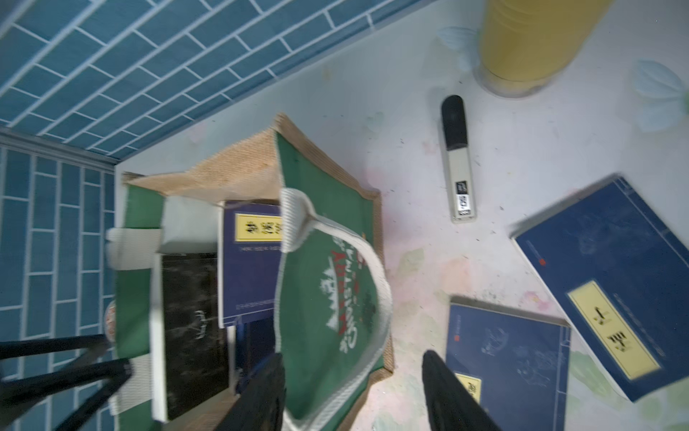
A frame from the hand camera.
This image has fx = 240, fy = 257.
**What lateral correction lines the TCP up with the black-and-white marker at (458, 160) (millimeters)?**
Taken left-right from the claw, the black-and-white marker at (458, 160) is located 142 millimeters to the right.

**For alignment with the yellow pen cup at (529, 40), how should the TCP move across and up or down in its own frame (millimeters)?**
The sideways and vertical offset from the gripper's axis to the yellow pen cup at (529, 40) is 175 millimeters to the right and 129 millimeters up.

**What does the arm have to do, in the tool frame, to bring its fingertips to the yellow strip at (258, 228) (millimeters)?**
Measured from the fingertips in the gripper's own frame, the yellow strip at (258, 228) lies 106 millimeters to the left, 50 millimeters down and 191 millimeters forward.

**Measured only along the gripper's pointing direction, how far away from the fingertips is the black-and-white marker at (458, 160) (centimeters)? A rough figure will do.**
Measured along the approach axis, the fingertips are short of the black-and-white marker at (458, 160) by 25 centimeters.

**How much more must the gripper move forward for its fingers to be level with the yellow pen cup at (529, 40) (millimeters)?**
The forward distance from the fingertips along the approach axis to the yellow pen cup at (529, 40) is 220 millimeters.

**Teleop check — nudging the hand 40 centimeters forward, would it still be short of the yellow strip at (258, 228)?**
no

